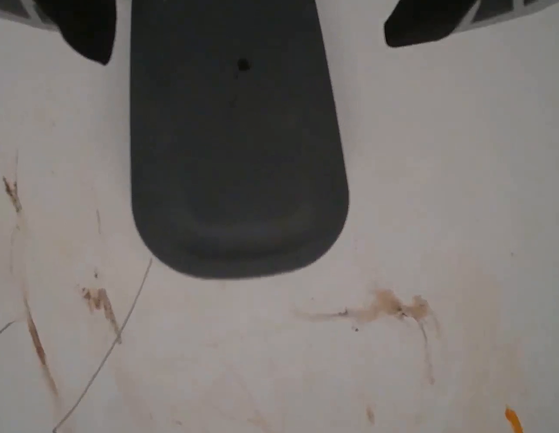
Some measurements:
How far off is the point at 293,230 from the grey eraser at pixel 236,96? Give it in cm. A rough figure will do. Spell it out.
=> Four centimetres.
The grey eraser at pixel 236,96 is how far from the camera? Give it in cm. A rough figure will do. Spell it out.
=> Twelve centimetres.
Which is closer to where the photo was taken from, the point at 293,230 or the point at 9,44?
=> The point at 293,230.
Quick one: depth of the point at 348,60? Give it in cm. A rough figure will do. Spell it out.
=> Fifteen centimetres.
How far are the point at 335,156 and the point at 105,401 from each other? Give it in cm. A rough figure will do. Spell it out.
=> Nine centimetres.
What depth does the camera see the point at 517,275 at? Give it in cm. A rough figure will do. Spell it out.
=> Fourteen centimetres.
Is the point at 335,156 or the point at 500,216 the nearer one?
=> The point at 335,156.
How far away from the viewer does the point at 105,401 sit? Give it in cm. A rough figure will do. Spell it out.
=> Twelve centimetres.
